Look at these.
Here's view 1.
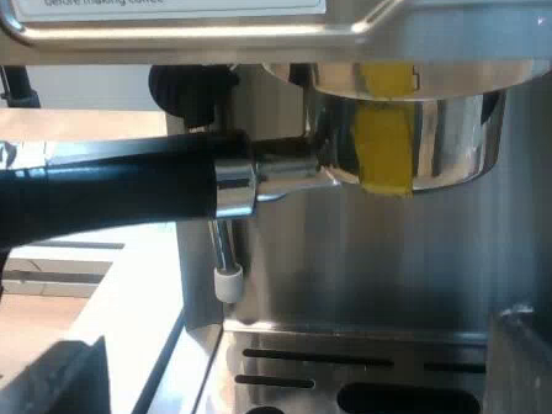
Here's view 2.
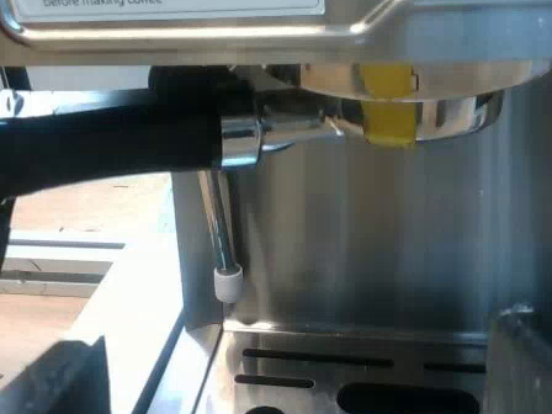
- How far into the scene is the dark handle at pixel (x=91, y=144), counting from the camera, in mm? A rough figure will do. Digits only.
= 216
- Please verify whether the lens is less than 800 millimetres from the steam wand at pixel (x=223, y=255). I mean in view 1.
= yes
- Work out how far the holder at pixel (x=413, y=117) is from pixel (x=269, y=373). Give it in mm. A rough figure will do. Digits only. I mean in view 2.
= 155
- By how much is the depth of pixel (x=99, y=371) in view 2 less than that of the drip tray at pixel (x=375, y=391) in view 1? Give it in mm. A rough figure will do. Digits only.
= 205
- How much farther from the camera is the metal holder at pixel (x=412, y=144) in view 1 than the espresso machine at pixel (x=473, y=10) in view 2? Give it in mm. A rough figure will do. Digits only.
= 56
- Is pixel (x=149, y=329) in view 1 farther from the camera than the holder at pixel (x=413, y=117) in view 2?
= yes
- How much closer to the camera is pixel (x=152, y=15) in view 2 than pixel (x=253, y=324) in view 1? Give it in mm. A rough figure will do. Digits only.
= 184
